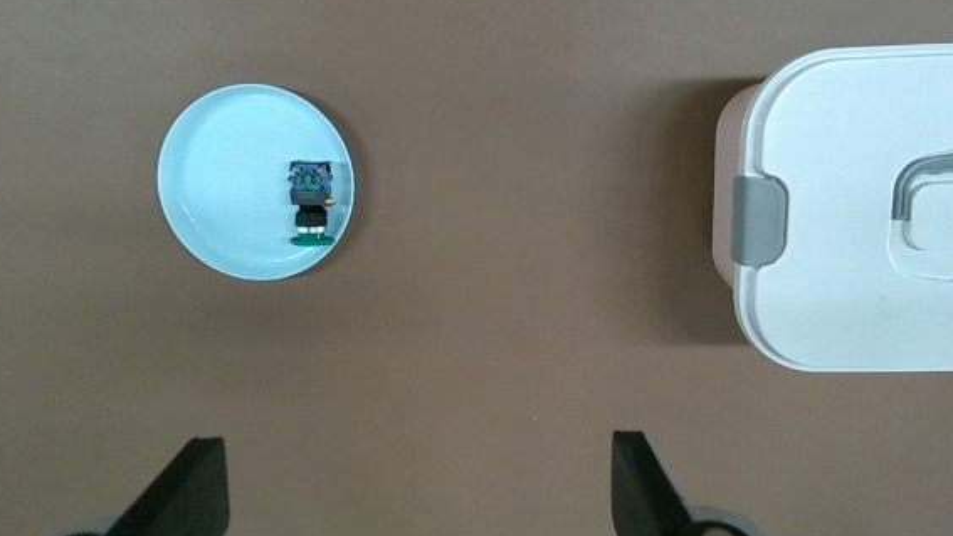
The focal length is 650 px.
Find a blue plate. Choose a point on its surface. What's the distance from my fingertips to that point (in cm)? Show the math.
Where the fingertips would meet: pixel (423, 444), depth ~ 16.4 cm
Blue plate: pixel (229, 150), depth ~ 61.8 cm
Forward = object depth - fingertip depth = 61.8 - 16.4 = 45.4 cm
Right of the fingertips ~ -21.3 cm
Down from the fingertips ~ -10.8 cm
Distance = sqrt(forward**2 + right**2 + down**2) = sqrt(45.4**2 + (-21.3)**2 + (-10.8)**2) = 51.3 cm
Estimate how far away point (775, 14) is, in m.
0.586
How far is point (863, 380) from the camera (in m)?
0.639
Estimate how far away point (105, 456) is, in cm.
67.6
